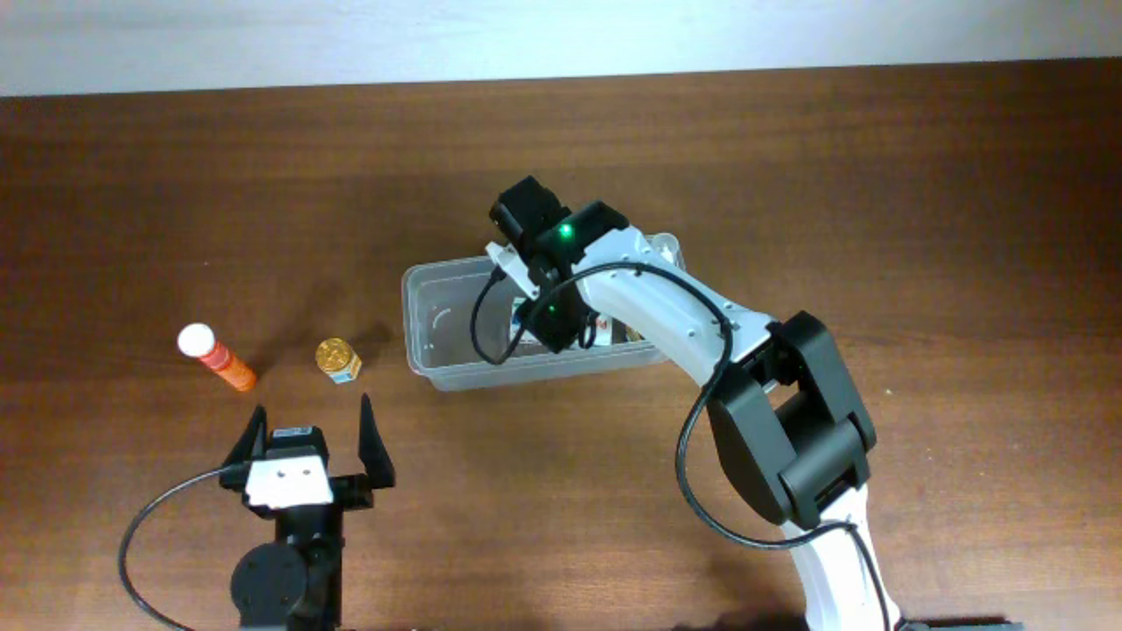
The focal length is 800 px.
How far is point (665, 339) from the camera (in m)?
0.595
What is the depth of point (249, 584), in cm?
59.1
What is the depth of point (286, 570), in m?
0.595
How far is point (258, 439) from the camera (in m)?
0.755
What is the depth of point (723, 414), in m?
0.518
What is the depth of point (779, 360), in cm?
55.1
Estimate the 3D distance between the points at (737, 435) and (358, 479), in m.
0.347
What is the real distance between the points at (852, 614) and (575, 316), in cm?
36.1
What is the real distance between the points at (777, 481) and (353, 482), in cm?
36.6
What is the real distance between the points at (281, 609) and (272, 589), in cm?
1.6
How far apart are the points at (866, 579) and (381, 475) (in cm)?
42.2
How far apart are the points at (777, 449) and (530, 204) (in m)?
0.332
